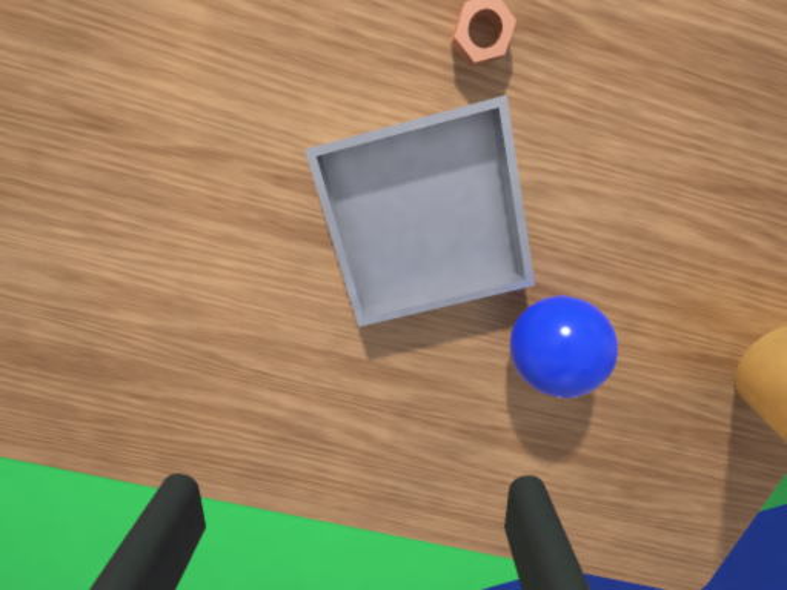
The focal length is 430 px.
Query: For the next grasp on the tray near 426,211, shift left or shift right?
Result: right
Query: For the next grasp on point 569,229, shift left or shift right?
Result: right
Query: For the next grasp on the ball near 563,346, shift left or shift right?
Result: right
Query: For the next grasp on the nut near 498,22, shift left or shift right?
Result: right
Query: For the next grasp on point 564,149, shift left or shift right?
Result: right
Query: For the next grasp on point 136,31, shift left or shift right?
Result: left
